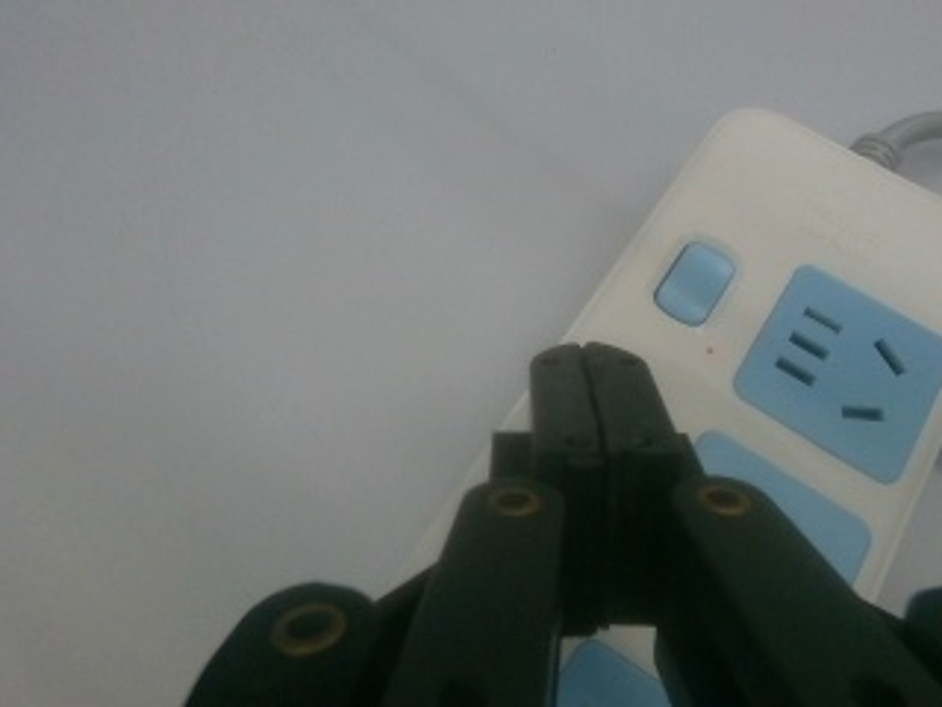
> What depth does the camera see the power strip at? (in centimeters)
12.3 cm
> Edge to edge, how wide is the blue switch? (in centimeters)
1.1 cm
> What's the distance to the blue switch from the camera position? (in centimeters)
13.0 cm
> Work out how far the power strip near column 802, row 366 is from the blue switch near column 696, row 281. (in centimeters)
2.6 cm
